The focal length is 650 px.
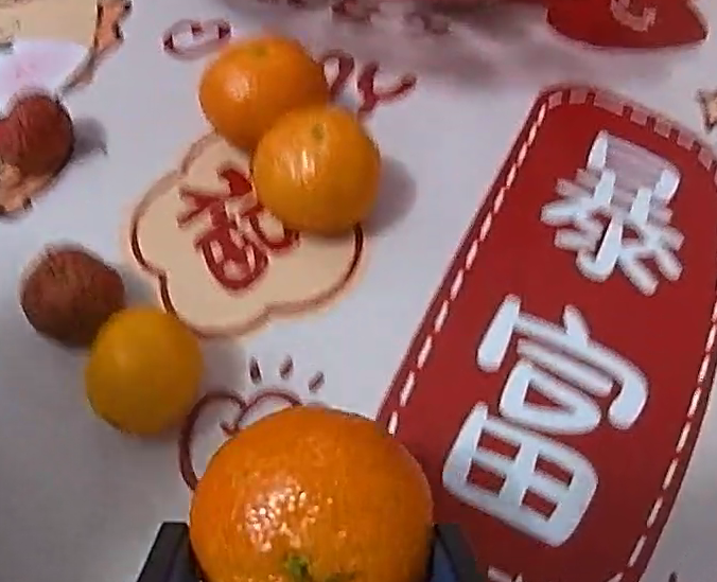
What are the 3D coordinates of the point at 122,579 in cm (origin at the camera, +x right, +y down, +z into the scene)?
(-6.4, 7.8, 15.6)

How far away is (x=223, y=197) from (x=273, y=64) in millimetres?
50

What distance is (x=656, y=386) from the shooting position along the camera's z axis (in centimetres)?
18.9

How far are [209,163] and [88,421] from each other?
0.342 ft

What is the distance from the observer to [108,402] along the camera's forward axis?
6.25 inches

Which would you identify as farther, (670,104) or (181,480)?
(670,104)

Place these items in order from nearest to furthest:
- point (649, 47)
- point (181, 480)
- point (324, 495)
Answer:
point (324, 495) → point (181, 480) → point (649, 47)

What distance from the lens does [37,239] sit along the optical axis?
0.215 meters

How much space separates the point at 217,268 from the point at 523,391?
0.341ft

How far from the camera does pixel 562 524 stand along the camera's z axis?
6.57 inches

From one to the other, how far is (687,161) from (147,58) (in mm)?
235

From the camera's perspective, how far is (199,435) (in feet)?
0.585

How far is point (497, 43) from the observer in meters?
0.275

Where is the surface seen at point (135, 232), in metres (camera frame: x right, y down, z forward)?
(-0.077, -0.022, 0.217)

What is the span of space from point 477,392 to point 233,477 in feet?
0.330

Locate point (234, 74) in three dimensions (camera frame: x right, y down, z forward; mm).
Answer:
(-41, -75, 212)

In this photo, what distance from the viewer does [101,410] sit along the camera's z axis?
16.1cm

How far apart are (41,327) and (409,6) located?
218 mm

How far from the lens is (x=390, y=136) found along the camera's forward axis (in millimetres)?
241

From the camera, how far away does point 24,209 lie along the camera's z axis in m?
0.222

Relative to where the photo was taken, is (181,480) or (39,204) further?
(39,204)

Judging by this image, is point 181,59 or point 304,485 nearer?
point 304,485

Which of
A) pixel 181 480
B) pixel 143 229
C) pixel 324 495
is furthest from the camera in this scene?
pixel 143 229
